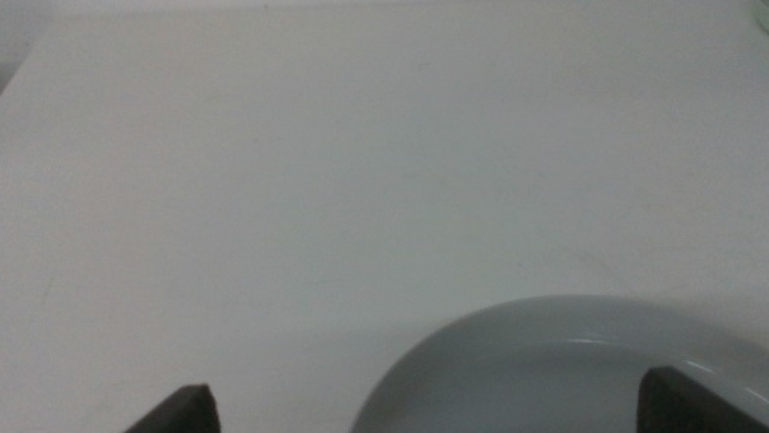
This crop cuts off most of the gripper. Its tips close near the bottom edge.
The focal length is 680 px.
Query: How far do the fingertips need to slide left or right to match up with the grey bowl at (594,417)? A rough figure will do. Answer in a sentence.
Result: The left/right displacement of the grey bowl at (594,417) relative to the tool tip is 6 centimetres to the right.
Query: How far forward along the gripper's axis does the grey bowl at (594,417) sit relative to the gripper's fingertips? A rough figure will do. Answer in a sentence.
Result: Along where the gripper points, the separation between its tips and the grey bowl at (594,417) is 11 centimetres.
